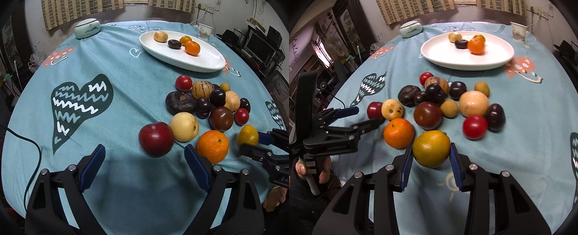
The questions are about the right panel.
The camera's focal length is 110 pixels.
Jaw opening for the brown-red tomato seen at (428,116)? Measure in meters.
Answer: About 0.041 meters
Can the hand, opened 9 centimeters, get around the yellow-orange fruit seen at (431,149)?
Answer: Yes
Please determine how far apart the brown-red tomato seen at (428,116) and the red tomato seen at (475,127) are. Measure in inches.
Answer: About 2.4 inches
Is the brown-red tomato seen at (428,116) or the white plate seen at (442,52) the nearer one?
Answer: The brown-red tomato
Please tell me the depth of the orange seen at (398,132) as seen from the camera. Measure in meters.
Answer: About 0.139 meters
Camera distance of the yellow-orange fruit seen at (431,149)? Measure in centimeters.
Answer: About 10.1 centimeters
